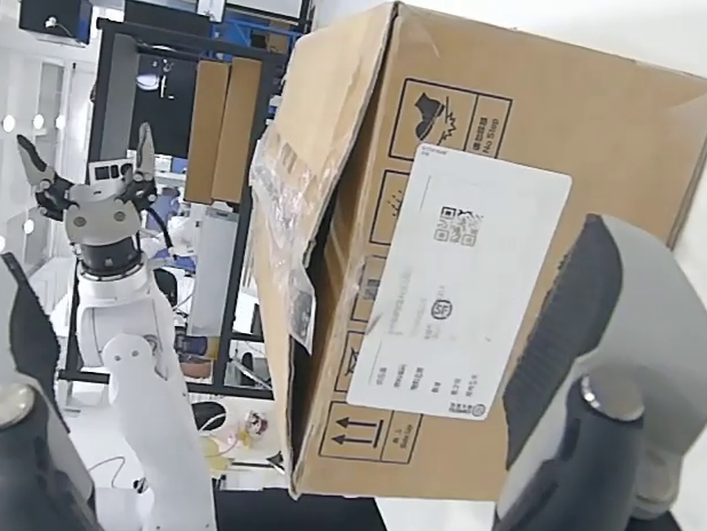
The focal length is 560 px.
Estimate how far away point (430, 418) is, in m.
0.268
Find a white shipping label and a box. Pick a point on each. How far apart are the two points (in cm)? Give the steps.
White shipping label: at (477, 221), depth ~ 24.2 cm
Box: at (386, 82), depth ~ 22.2 cm
Gap across the image ~ 7.0 cm
Depth gap = 24.2 - 22.2 = 2.0 cm
Distance = sqrt(gap across the image**2 + depth gap**2) = sqrt(7.0**2 + 2.0**2) = 7.3 cm
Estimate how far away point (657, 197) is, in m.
0.252
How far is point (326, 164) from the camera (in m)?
0.262
